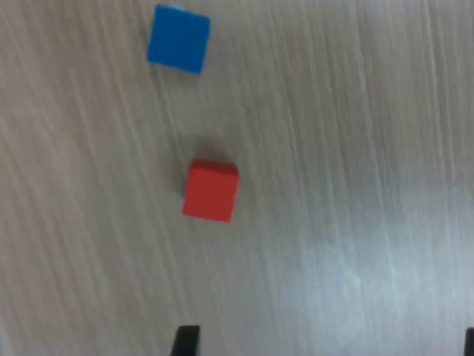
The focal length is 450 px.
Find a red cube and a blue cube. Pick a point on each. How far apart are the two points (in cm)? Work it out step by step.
Red cube: pixel (212, 181), depth ≈ 22.2 cm
Blue cube: pixel (180, 31), depth ≈ 20.5 cm
Difference across the image ≈ 6.9 cm
Depth difference = 22.2 − 20.5 = 1.7 cm
Straight-line distance = √(difference across the image² + depth difference²) = √(6.9² + 1.7²) = 7.1 cm
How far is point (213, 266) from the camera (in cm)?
26.1
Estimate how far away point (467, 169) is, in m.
0.252
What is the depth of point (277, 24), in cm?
23.1
